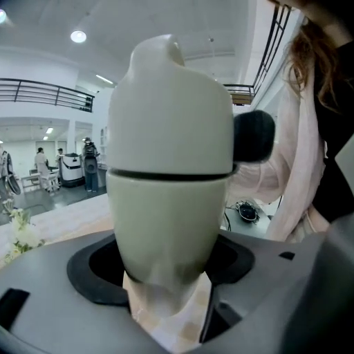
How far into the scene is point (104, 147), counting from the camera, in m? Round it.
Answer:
2.7 m
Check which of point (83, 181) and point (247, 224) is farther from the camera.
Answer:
point (83, 181)
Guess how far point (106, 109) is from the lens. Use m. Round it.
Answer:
2.7 m
